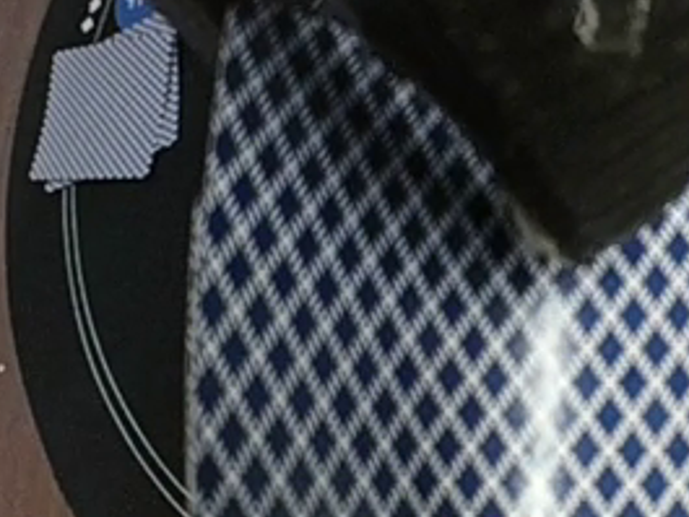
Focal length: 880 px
Q1. How far is the surface at (x=152, y=370) away from the surface at (x=596, y=450), in inches? No need to be exact. Number only.
A1. 11

Q2. Please determine whether the surface at (x=152, y=370) is closer to the camera than the surface at (x=542, y=242). (yes/no)
A2. No.

Q3. If you measured from the camera, would the surface at (x=596, y=450) or the surface at (x=22, y=422) be closer?
A3. surface at (x=596, y=450)

Q4. Checking: how far is the surface at (x=656, y=138) from my camera right now, in inches? No need to be exact. Number only.
A4. 3

